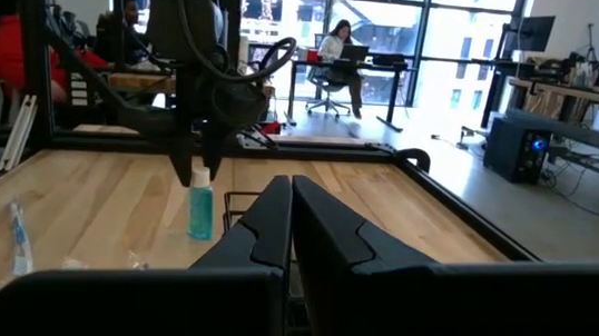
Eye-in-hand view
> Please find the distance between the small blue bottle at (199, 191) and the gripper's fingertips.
345 millimetres
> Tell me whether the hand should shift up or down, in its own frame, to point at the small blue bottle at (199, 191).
down
